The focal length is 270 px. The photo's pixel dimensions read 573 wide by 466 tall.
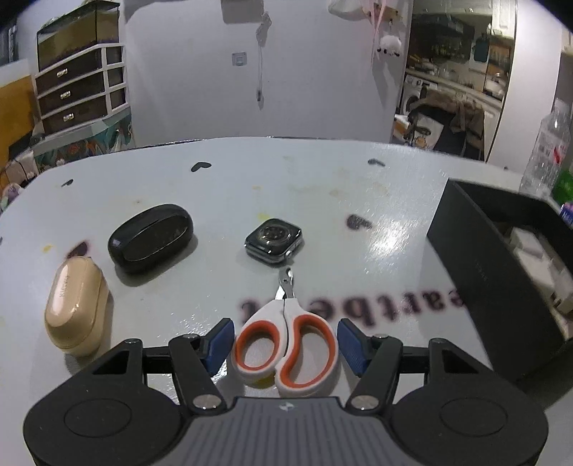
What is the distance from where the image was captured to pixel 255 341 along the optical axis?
149 mm

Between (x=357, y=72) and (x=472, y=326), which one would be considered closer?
(x=472, y=326)

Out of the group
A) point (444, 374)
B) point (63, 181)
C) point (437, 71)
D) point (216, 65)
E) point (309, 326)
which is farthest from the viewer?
point (437, 71)

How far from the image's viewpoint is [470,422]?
0.143 ft

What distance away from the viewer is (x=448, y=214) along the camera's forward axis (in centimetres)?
20.3

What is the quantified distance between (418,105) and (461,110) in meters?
0.23

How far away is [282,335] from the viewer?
144mm

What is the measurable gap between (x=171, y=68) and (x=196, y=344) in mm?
1077

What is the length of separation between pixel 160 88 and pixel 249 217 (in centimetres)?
94.7

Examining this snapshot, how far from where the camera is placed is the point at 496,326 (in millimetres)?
142

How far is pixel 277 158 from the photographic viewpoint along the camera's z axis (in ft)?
1.16

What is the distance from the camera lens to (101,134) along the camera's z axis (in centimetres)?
65.7

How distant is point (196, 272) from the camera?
0.20 m

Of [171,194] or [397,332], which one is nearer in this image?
[397,332]

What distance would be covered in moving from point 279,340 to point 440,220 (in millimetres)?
183

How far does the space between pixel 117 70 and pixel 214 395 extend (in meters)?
1.12

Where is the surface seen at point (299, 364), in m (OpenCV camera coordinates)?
(0.008, 0.057, 0.140)

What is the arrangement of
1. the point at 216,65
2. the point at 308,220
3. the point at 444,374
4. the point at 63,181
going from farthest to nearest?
the point at 216,65 → the point at 63,181 → the point at 308,220 → the point at 444,374

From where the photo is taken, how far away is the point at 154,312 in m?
0.17

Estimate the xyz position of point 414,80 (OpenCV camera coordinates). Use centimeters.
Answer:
(134.7, -188.9, 207.1)

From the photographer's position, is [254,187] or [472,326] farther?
[254,187]

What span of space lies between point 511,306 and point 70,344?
0.29 m

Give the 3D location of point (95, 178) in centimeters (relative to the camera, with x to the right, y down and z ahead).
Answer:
(-29.5, -12.9, 32.3)
